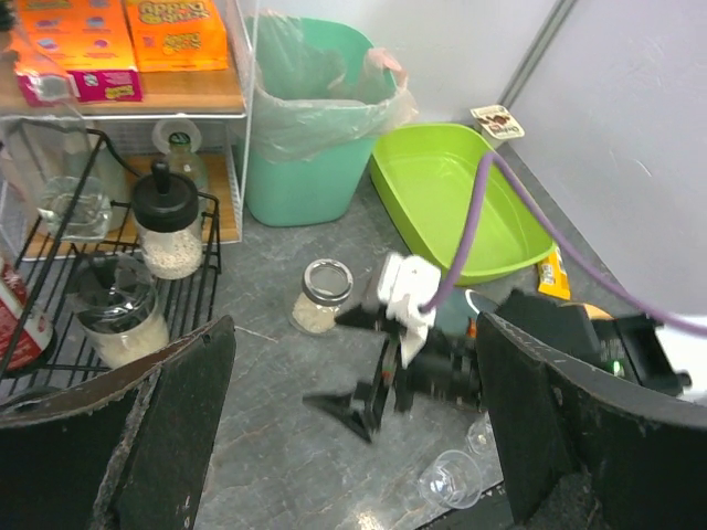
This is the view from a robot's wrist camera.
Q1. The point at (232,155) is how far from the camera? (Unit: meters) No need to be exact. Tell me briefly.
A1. In camera coordinates, the point at (232,155) has a depth of 0.70 m.

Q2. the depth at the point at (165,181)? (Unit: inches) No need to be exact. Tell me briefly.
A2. From where the picture was taken, the point at (165,181) is about 16 in away.

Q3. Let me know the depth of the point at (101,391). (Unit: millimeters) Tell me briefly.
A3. The point at (101,391) sits 83 mm from the camera.

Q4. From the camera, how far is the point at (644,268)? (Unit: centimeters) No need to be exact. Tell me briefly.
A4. From the lens, the point at (644,268) is about 87 cm away.

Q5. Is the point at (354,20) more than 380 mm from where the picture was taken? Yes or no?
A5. yes

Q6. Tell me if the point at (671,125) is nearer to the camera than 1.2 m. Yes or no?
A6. yes

